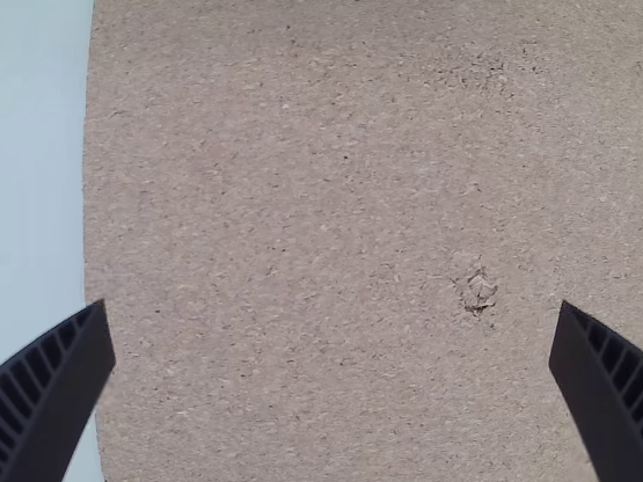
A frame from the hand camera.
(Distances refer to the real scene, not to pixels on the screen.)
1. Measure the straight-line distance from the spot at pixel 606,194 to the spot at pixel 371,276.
3.3 in
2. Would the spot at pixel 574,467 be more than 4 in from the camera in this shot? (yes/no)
yes
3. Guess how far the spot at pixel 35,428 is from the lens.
3.4 in
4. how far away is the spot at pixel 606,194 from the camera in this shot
7.6 in
